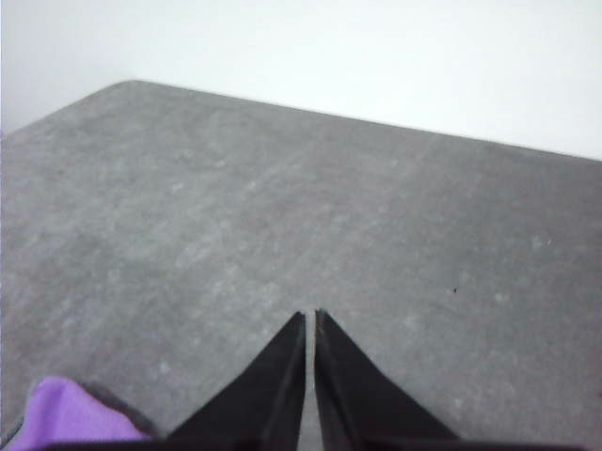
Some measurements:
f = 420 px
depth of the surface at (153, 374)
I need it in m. 0.365 metres from the camera.
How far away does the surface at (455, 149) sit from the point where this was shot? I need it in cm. I'd estimate 60.0 centimetres.
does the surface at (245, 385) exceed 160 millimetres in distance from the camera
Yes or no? No
